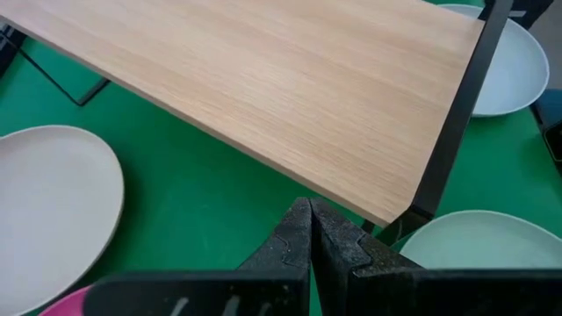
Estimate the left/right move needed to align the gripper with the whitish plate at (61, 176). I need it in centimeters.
26.0cm to the left
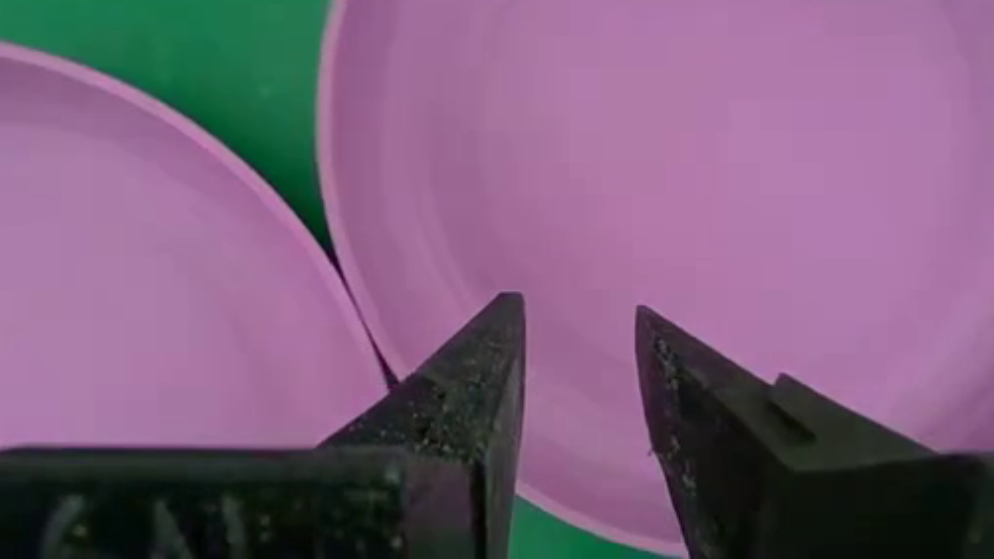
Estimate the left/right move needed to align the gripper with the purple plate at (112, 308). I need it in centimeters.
10.2cm to the left
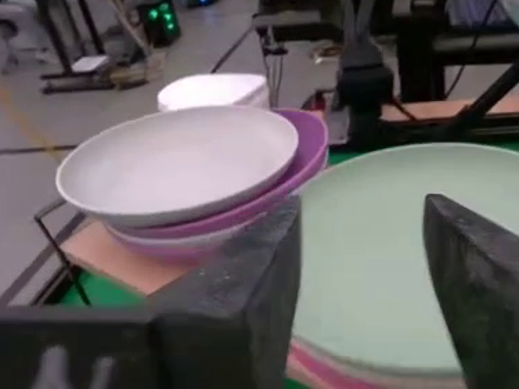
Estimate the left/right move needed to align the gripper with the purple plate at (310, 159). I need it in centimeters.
2.3cm to the left
